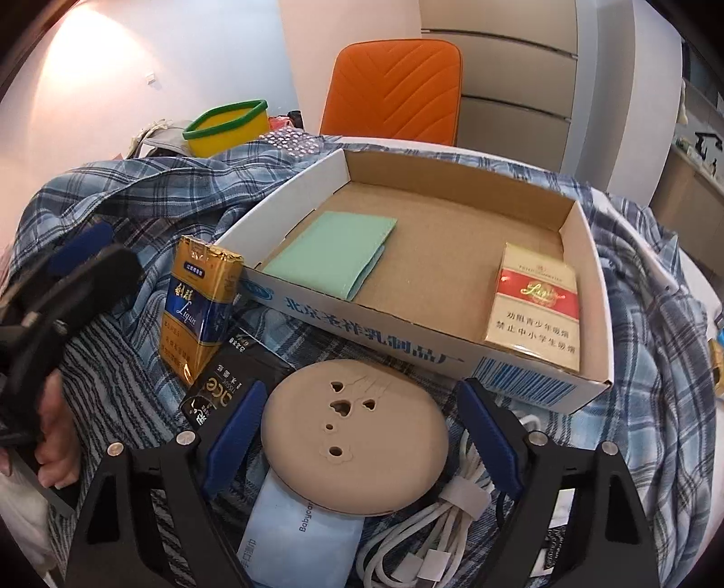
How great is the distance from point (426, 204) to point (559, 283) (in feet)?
0.48

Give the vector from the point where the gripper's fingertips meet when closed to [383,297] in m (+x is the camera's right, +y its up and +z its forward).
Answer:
(0.013, 0.041, 0.051)

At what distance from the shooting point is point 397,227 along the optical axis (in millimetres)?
225

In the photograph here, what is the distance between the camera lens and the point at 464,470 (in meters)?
0.11

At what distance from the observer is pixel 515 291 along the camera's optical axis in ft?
0.47

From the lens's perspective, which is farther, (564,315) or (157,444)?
(564,315)

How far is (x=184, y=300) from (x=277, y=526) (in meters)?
0.13

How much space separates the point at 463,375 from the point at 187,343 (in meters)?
0.16

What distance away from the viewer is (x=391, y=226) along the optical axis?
21.3cm

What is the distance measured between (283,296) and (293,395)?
0.06 metres

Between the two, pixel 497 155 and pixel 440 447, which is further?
pixel 497 155

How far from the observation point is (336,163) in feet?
0.84

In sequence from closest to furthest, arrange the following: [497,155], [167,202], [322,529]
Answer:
1. [322,529]
2. [167,202]
3. [497,155]

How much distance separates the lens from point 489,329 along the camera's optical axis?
12.9 cm

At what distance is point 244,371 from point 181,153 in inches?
16.80

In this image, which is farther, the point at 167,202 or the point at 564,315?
the point at 167,202

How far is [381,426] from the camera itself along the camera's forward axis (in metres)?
0.11

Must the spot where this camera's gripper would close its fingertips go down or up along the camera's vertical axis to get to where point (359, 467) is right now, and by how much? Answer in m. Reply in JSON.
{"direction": "down", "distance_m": 0.024}

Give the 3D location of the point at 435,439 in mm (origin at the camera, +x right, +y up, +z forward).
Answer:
(31, -56, 103)

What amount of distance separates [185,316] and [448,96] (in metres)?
0.53

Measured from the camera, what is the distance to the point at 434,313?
16.9cm

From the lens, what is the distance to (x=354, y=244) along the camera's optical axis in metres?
0.20

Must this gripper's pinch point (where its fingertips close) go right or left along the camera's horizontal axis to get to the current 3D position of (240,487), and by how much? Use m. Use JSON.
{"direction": "left", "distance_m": 0.060}

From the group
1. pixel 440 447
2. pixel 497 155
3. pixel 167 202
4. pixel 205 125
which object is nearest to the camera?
pixel 440 447

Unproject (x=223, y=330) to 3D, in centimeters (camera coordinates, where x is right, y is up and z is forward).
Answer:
(-8.1, -1.5, 14.9)

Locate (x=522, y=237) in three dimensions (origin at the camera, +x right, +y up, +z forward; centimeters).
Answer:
(13.9, 5.9, 20.7)

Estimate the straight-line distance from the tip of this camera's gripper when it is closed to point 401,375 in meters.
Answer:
0.02
